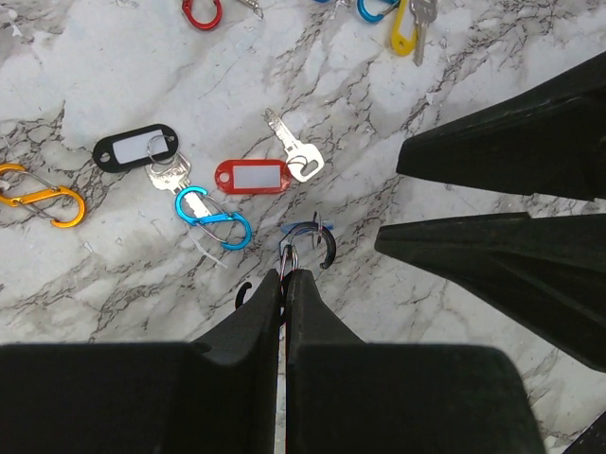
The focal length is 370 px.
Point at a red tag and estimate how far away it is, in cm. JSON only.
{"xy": [237, 175], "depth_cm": 23.5}
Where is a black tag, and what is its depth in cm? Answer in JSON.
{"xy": [116, 153], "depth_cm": 21.7}
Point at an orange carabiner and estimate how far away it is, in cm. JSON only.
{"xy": [55, 191], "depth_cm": 20.8}
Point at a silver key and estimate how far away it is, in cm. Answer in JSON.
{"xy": [301, 153], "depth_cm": 24.7}
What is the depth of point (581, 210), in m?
0.31
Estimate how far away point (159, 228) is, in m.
0.23
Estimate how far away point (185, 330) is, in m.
0.23
